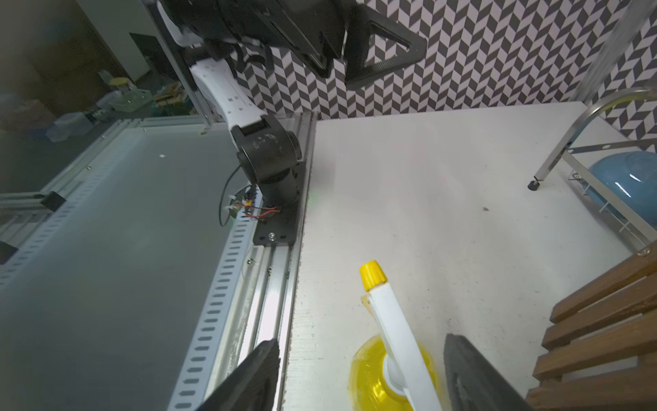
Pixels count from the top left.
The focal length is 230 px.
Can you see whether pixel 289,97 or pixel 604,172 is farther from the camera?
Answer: Pixel 289,97.
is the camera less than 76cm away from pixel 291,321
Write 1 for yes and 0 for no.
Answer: 1
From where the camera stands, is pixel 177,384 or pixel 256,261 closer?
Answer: Pixel 177,384.
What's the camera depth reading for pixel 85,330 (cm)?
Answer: 31.7cm.
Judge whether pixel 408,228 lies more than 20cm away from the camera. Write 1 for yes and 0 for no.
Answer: 1
